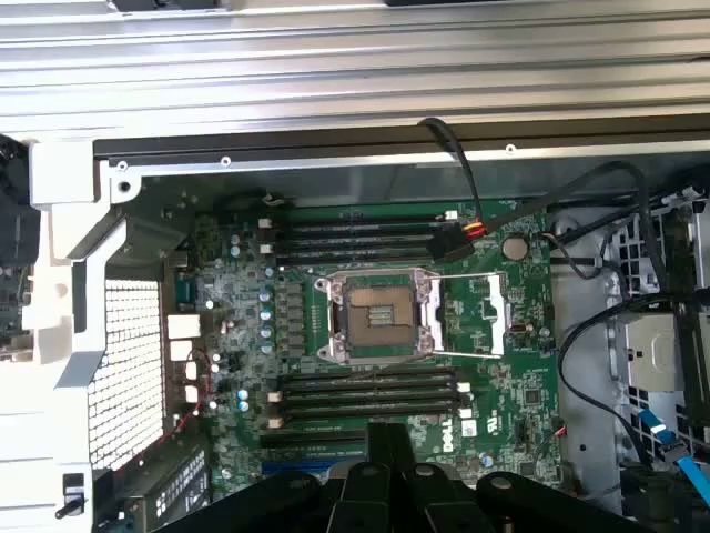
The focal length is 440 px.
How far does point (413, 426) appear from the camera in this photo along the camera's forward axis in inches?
13.99

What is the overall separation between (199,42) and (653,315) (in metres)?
0.42

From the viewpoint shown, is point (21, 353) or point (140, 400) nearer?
point (140, 400)

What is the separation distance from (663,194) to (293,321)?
30.0cm

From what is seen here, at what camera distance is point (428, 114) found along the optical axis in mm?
382

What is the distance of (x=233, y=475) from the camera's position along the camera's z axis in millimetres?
354

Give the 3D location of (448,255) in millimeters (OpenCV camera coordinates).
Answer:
(48, -8, 220)

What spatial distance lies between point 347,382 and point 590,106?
1.044 ft

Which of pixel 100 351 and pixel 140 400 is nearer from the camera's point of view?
pixel 100 351

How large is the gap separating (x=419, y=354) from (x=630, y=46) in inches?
13.03

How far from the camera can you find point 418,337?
35.6 centimetres

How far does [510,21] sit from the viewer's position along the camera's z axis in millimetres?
387

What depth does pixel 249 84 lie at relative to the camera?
1.262 feet

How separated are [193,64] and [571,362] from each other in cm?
42.0

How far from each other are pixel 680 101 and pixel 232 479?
0.50 metres

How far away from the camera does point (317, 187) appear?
299 millimetres

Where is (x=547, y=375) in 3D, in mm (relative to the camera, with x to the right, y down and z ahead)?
(159, 86, 357)

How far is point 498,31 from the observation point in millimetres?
386

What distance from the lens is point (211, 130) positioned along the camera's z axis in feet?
1.25

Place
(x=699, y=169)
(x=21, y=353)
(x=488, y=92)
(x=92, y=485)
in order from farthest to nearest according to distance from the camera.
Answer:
(x=488, y=92) → (x=21, y=353) → (x=699, y=169) → (x=92, y=485)

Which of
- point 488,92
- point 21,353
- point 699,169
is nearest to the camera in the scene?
point 699,169

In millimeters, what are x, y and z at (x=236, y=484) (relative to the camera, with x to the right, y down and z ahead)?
(-96, 174, 353)

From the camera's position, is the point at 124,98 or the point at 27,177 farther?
the point at 124,98
